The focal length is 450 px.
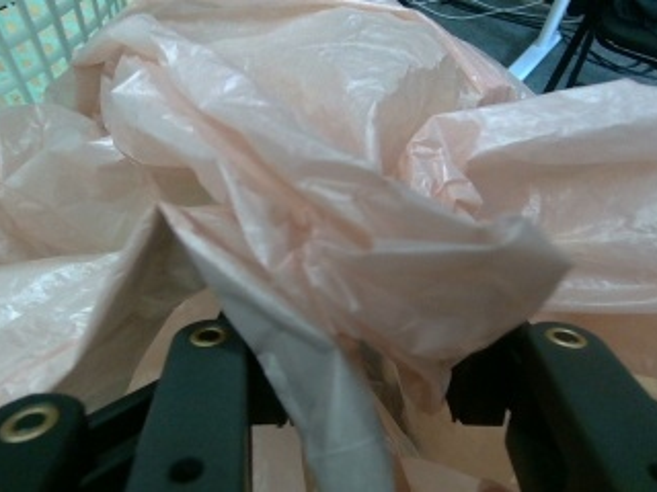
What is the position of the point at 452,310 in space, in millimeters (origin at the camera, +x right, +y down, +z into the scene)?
(15, 8, 56)

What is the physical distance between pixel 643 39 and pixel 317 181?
44.52 inches

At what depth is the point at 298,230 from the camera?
0.205 feet

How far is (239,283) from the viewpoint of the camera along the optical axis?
0.057 m

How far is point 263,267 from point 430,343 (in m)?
0.024

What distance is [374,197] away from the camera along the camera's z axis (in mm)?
59

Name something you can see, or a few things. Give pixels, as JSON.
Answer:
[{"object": "bag", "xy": [343, 154]}]

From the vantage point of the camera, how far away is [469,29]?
5.829ft

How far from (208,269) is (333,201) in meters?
0.019

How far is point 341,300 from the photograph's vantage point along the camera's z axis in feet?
0.188

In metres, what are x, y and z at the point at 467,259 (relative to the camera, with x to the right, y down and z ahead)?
(0.016, 0.002, 0.052)

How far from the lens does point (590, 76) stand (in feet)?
5.154

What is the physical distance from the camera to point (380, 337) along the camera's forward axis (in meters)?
0.059

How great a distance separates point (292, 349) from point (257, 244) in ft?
0.047

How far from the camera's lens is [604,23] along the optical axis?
940 mm
